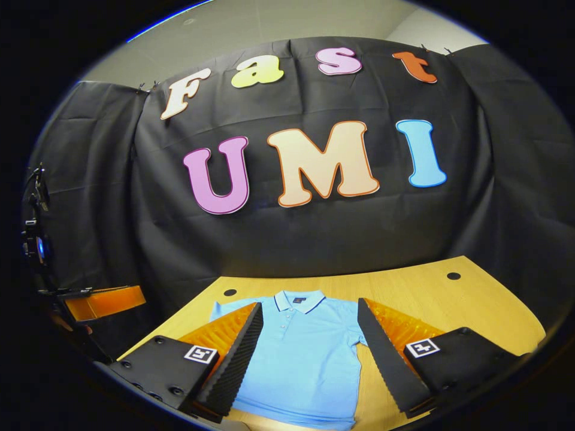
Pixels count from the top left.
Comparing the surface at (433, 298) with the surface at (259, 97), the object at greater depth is the surface at (259, 97).
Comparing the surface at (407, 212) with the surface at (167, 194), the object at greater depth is the surface at (167, 194).
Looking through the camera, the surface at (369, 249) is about 670 mm away.
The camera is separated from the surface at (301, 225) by 699 mm.
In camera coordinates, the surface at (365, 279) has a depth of 627 mm.
